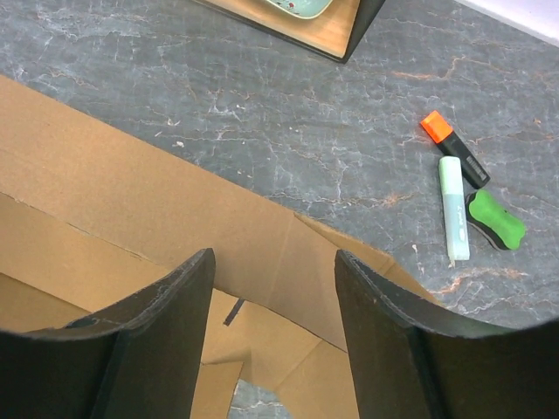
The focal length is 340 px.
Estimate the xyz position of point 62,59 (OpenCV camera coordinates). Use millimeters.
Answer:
(-211, -147, 330)

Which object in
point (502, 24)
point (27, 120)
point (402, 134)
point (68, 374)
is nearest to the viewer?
point (68, 374)

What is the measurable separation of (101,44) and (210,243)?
0.991 feet

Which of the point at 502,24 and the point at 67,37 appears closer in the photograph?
the point at 67,37

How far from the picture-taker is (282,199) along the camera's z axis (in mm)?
345

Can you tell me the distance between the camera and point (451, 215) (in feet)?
1.224

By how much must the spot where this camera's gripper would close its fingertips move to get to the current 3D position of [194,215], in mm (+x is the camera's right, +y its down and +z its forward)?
(-37, -19, 9)

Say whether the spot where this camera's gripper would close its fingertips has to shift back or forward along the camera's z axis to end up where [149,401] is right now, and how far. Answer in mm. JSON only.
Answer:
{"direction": "back", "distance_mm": 72}

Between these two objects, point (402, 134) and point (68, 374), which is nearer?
point (68, 374)

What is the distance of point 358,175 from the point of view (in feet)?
1.221

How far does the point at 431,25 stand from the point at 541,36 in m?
0.198

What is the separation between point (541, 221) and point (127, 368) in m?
0.497

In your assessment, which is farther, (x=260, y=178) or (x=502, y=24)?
(x=502, y=24)

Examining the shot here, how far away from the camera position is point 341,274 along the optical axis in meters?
0.134

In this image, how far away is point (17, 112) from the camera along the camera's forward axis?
6.01 inches

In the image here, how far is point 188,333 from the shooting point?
109mm

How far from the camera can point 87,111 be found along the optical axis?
32.3 centimetres

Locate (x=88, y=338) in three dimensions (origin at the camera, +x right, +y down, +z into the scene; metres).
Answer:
(-0.031, 0.021, 0.056)

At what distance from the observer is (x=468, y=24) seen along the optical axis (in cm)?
47.9

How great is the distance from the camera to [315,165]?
36.4 cm

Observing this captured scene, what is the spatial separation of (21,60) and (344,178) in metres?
0.336

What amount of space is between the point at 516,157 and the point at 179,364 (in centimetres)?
48.6

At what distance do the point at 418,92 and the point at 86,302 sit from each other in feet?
1.396

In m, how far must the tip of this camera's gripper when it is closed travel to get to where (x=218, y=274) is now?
0.025

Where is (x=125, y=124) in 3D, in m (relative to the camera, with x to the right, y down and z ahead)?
(-0.147, -0.083, 0.328)

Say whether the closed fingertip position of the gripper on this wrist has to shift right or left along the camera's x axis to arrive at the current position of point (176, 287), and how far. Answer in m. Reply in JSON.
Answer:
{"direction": "left", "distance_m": 0.028}

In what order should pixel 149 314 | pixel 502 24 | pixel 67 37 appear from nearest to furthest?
pixel 149 314 < pixel 67 37 < pixel 502 24
